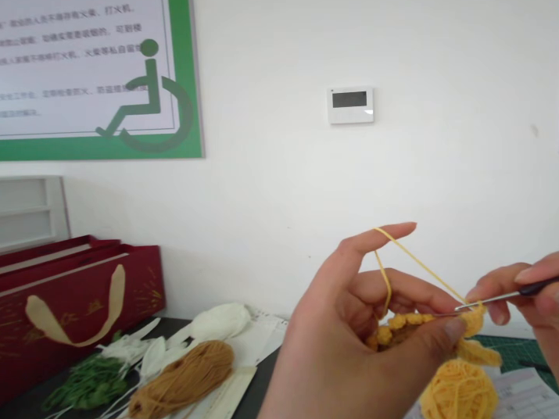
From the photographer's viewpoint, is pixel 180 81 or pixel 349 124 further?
pixel 180 81

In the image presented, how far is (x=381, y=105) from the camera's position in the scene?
0.384 m

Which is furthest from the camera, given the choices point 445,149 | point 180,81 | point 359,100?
point 180,81

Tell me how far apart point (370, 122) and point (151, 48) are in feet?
1.593

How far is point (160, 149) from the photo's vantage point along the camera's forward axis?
2.034 ft

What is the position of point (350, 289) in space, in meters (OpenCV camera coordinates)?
(0.044, 0.063, 0.154)

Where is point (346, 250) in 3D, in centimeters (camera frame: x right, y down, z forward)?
(4.0, 3.2, 14.6)

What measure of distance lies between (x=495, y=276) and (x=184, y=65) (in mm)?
671

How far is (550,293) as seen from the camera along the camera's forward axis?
103mm

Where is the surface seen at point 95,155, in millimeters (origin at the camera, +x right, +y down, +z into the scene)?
(-396, -174, 714)

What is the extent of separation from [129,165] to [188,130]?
191 mm

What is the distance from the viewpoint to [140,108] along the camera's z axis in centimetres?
60.5

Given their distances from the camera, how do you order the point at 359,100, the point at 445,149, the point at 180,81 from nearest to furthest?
the point at 445,149 < the point at 359,100 < the point at 180,81

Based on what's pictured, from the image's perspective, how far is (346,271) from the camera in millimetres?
140

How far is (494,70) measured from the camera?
0.923ft

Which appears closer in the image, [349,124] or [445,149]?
[445,149]

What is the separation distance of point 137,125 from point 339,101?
445 mm

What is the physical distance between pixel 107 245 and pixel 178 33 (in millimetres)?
649

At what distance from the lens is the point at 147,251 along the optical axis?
0.731 metres

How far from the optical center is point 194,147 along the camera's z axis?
1.912 ft

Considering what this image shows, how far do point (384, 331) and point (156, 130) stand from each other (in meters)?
0.637

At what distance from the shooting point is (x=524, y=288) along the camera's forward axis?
0.115 m
